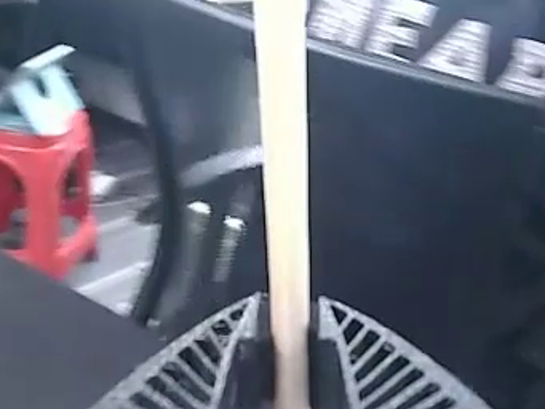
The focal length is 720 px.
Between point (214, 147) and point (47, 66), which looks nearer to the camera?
point (214, 147)

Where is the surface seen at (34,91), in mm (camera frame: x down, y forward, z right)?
(-218, 1445, -456)

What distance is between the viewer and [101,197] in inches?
74.59

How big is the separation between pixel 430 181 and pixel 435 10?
0.479 ft

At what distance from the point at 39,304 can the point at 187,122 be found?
272 millimetres

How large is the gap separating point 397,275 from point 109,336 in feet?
0.863

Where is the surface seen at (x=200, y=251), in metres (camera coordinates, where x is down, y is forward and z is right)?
(0.054, 0.846, -0.082)

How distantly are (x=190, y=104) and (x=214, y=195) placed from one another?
13.7 centimetres

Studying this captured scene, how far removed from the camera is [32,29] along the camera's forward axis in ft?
5.893

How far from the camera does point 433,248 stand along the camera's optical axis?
2.001 feet

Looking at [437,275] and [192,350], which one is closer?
[192,350]

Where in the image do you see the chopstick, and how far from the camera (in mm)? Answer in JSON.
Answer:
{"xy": [283, 136], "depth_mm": 125}

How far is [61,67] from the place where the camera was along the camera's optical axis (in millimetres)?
1551

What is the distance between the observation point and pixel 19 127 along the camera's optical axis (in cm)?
143.4

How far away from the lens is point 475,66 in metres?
0.579

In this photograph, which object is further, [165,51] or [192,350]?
[165,51]

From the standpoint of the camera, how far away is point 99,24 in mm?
1904

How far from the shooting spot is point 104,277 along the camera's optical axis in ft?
5.224
